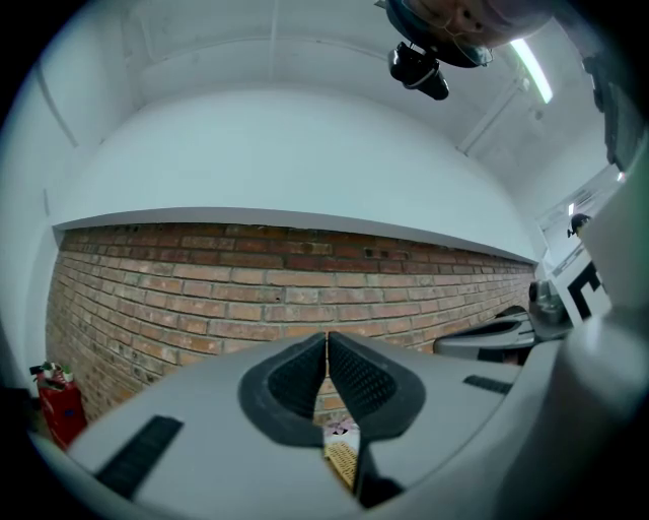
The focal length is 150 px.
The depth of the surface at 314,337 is 0.101 metres.
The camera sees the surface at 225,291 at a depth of 0.431 metres.
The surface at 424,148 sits 0.806 metres from the camera.
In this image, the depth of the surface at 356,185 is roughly 0.509 metres.
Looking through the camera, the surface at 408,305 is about 0.542 metres away.
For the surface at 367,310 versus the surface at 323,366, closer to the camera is the surface at 323,366.
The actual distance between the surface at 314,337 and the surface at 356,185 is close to 0.531 metres.
